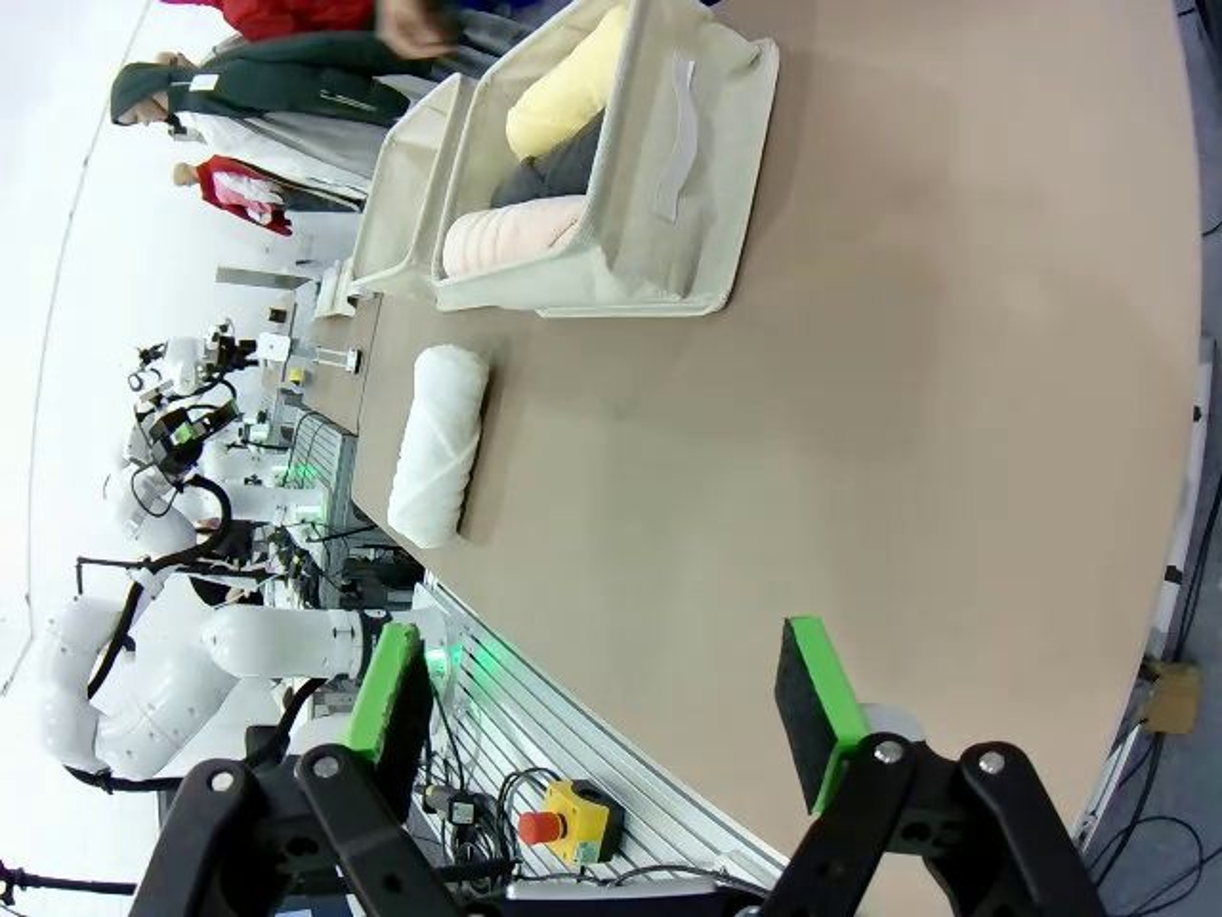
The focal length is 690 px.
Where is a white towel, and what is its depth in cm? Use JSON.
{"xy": [440, 444], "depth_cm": 71.0}
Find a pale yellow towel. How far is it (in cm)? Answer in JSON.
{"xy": [566, 86], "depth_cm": 48.1}
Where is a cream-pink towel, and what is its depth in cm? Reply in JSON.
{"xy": [506, 239], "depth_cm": 50.1}
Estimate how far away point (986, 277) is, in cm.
30.2
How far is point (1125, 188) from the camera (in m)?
0.238
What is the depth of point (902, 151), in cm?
34.7
